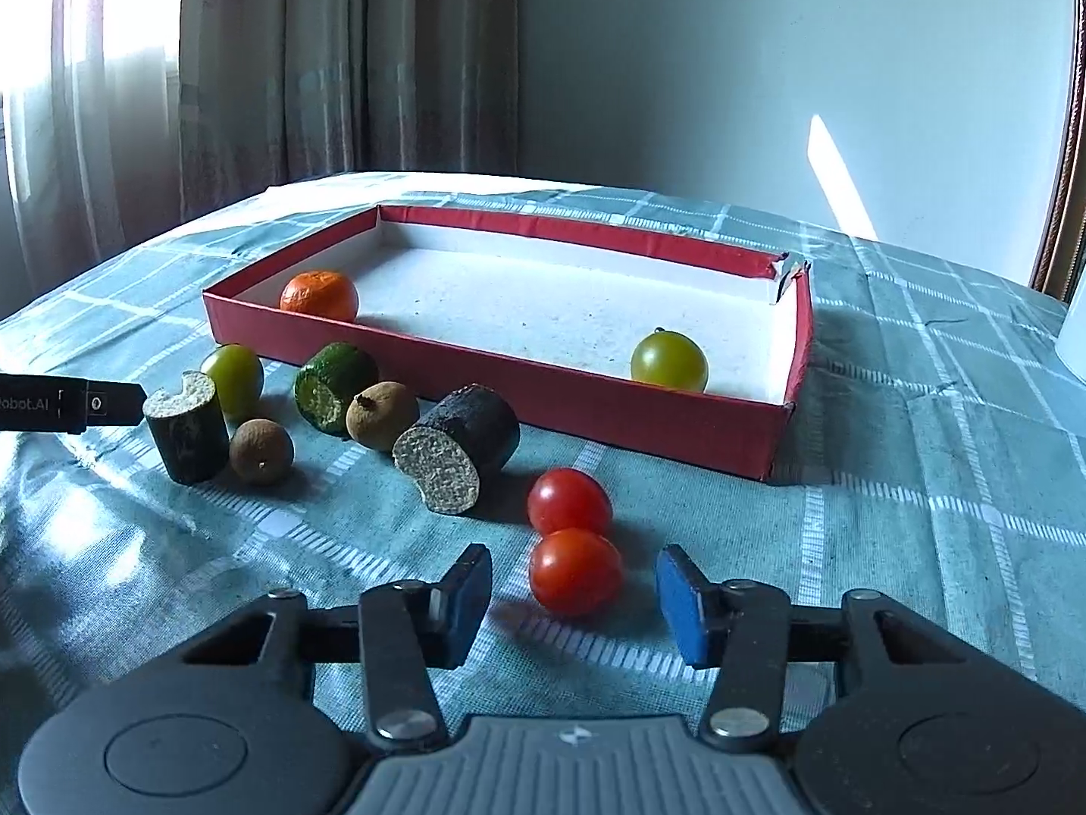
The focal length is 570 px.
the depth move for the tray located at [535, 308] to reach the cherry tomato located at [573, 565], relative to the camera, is closer
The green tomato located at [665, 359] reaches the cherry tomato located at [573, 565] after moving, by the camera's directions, 3.8 cm left, 6.5 cm down and 7.7 cm back.
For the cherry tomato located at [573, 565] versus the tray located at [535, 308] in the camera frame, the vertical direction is down.
